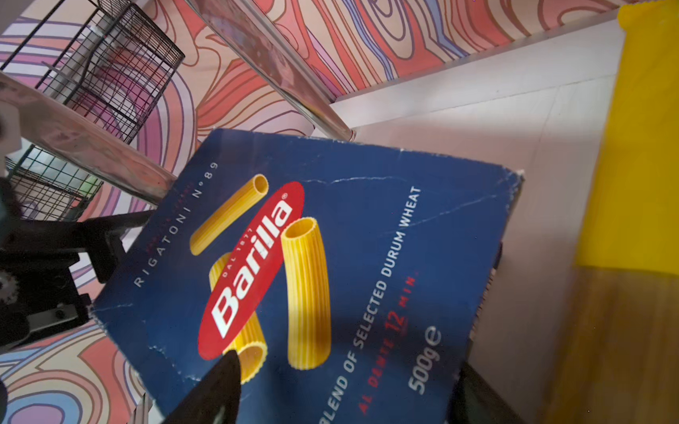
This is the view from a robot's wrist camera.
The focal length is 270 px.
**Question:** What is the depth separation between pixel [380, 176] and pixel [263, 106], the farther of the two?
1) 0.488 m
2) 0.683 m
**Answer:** 1

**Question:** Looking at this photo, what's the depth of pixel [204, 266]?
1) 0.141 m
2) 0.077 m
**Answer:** 1

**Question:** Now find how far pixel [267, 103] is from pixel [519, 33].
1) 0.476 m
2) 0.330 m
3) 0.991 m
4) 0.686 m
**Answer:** 1

